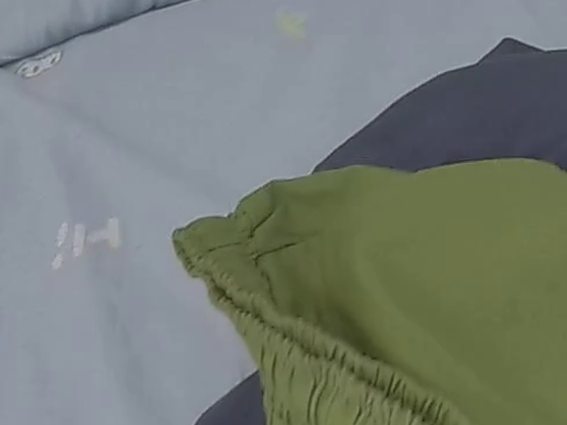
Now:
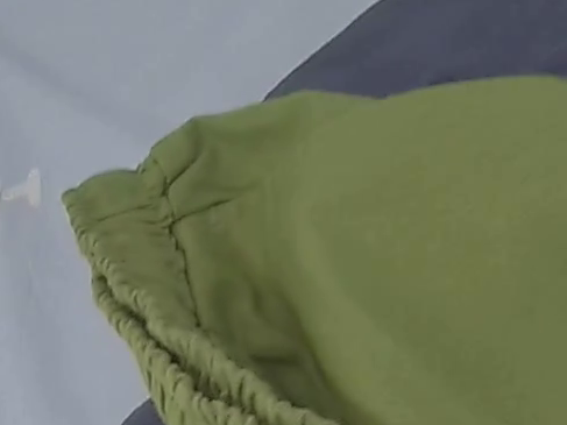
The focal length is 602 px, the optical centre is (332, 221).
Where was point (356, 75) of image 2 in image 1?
[391, 154]
